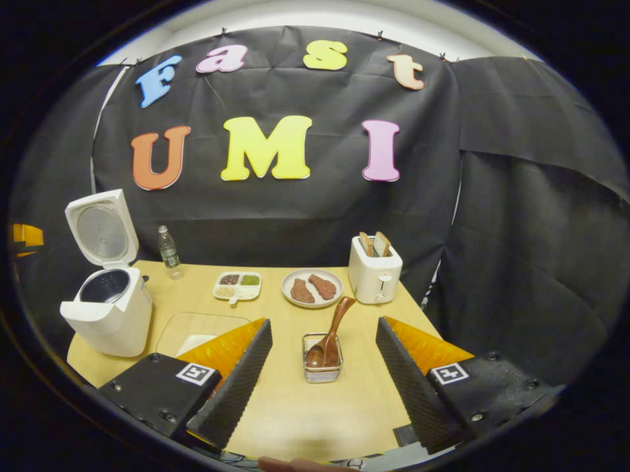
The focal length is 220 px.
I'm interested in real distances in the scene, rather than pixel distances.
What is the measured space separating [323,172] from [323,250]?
373 millimetres

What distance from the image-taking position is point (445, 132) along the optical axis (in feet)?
2.586

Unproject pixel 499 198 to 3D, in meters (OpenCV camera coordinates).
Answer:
(0.786, -0.190, 0.632)

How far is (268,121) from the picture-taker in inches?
28.42

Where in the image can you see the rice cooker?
(109, 314)

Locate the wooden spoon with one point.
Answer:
(331, 333)

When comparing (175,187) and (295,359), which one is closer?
(295,359)

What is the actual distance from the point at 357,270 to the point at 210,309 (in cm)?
47.4

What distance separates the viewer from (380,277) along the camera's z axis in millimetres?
562

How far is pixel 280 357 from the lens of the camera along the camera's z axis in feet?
1.361

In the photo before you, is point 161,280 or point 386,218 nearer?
point 161,280

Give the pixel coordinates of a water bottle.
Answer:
(167, 251)

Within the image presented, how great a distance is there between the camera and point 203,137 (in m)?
0.676

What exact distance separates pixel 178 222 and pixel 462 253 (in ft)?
4.387

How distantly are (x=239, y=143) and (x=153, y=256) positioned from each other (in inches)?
27.59

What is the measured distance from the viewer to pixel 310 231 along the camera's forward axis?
88.5 cm

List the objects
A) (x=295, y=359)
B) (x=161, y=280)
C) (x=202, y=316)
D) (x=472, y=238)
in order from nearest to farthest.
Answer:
(x=295, y=359) → (x=202, y=316) → (x=161, y=280) → (x=472, y=238)

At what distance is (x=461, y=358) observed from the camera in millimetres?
70

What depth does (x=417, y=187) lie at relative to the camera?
882mm

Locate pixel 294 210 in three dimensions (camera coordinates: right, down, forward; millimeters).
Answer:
(-81, -115, 849)
